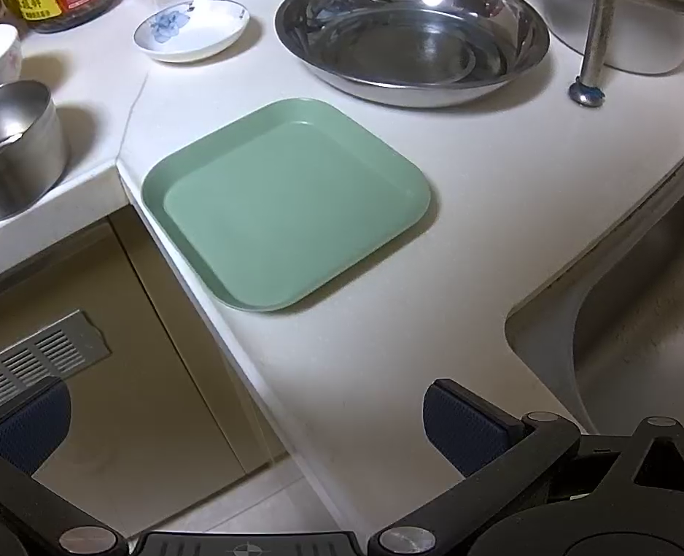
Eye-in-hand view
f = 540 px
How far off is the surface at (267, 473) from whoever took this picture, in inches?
39.1 inches

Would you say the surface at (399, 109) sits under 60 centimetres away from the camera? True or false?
True

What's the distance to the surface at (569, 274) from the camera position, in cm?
28.4 centimetres

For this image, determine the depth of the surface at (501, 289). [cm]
27.2 centimetres

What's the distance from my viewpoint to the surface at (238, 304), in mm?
265 millimetres

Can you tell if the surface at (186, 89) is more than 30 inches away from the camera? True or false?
False

